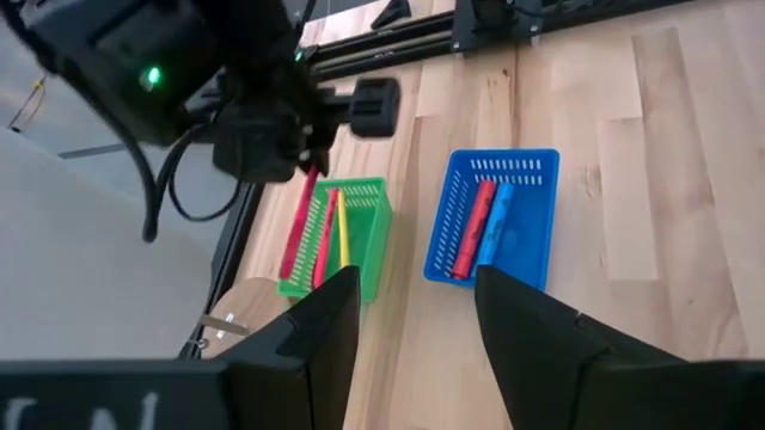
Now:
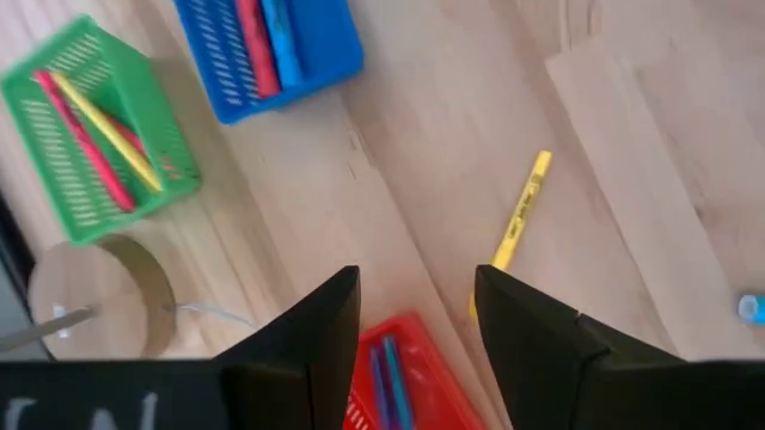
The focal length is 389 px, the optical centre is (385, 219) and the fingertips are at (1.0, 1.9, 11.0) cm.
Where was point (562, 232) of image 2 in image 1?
out of view
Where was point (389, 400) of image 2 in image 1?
out of view
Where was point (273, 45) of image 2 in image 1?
[479, 248]
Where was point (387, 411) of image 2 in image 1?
out of view
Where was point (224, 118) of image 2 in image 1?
[426, 272]
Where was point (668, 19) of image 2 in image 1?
out of view
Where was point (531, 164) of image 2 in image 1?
out of view
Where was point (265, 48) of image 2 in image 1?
[474, 246]
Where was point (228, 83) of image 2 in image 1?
[440, 253]
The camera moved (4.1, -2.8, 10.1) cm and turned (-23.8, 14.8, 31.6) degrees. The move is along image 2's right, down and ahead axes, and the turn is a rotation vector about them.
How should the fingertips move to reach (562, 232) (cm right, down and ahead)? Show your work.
In image 1: out of view, so can't triangulate
Estimated depth ≈ 28.0 cm
Right of the camera = (x - centre x) · depth / focal length = (562 - 385) · 28.0 / 389 = 12.7 cm
Down from the camera = (y - centre y) · depth / focal length = (232 - 219) · 28.0 / 389 = 0.9 cm
Offset = (right, down, depth) - fingertips = (12.7, 0.9, 28.0) - (1.0, 1.9, 11.0) = (11.7, -1.0, 17.0) cm
If I closed now, would that point be between the fingertips? no
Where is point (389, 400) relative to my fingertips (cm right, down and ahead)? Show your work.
In image 1: out of view, so can't triangulate
Estimated depth ≈ 32.4 cm
Right of the camera ≈ 0.3 cm
Down from the camera ≈ 15.3 cm
Offset = (right, down, depth) - fingertips = (0.3, 15.3, 32.4) - (1.0, 1.9, 11.0) = (-0.7, 13.4, 21.4) cm
If I closed now, would that point be between the fingertips? no
